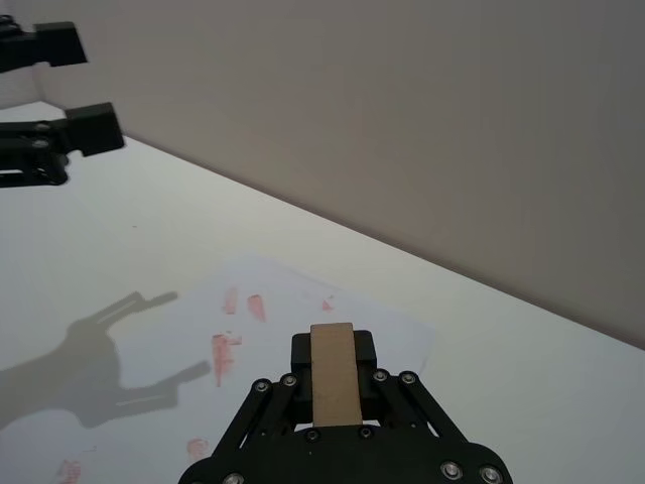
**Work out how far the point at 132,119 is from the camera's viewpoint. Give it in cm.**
about 56.1 cm

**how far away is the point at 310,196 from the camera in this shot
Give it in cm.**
about 44.7 cm

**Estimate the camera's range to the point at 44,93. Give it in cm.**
about 67.2 cm

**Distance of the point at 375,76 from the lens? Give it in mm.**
about 332 mm

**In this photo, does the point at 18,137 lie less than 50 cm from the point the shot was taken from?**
yes

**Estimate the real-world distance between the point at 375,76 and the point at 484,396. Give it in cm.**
about 26.6 cm

